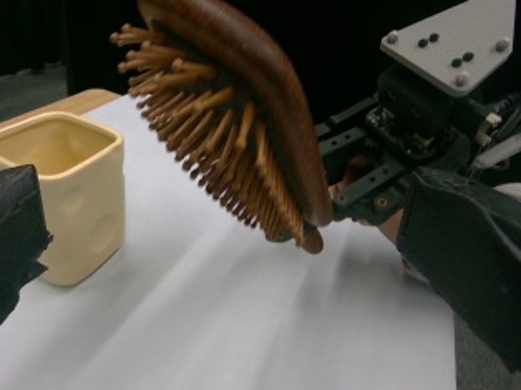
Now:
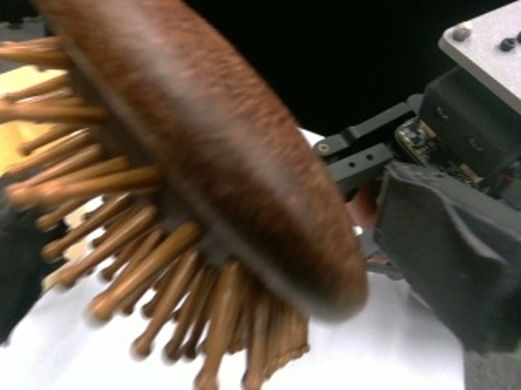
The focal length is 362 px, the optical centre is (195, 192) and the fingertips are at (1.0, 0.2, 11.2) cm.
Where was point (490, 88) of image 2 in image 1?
[416, 73]
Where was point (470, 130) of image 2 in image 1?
[411, 104]
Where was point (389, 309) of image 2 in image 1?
[383, 281]
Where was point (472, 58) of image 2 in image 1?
[401, 54]
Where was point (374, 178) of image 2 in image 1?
[354, 157]
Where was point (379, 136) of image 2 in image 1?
[353, 122]
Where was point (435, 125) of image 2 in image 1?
[391, 107]
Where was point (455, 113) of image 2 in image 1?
[400, 94]
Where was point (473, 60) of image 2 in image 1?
[402, 55]
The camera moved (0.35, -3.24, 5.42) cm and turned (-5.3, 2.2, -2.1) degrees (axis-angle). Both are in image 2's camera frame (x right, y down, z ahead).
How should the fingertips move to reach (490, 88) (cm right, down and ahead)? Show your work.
Match in image 1: (416, 73)
Lens distortion: small
With the camera's turn undone = (416, 73) rotated by (5.3, -2.2, 2.1) degrees = (409, 46)
Disparity in x = 409 - 490 = -81 px
Pixels from centre = 409 - 195 = 214 px
Depth = (focal length · move right - pixels from centre · move ahead) / disparity = (362 · 0.35 - 214 · 5.42) / (-81) = (126.7 - 1159.88) / (-81) = -1033.18 / (-81) = 12.8 cm
Right of the camera ≈ 10.6 cm
Down from the camera ≈ -3.7 cm
Offset = (right, down, depth) - fingertips = (10.6, -3.7, 12.8) - (1.0, 0.2, 11.2) = (9.6, -3.9, 1.6) cm
Would closing now pinch that exact spot? no
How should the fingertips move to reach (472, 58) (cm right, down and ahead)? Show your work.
Match in image 1: (401, 54)
Lens distortion: small
With the camera's turn undone = (401, 54) rotated by (5.3, -2.2, 2.1) degrees = (396, 25)
Disparity in x = 396 - 472 = -76 px
Pixels from centre = 396 - 195 = 201 px
Depth = (focal length · move right - pixels from centre · move ahead) / disparity = (362 · 0.35 - 201 · 5.42) / (-76) = (126.7 - 1089.42) / (-76) = -962.72 / (-76) = 12.7 cm
Right of the camera = (x - centre x) · depth / focal length = (472 - 195) · 12.7 / 362 = 9.7 cm
Down from the camera = (y - centre y) · depth / focal length = (58 - 192) · 12.7 / 362 = -4.7 cm
Offset = (right, down, depth) - fingertips = (9.7, -4.7, 12.7) - (1.0, 0.2, 11.2) = (8.7, -4.9, 1.5) cm
Would closing now pinch that exact spot? no
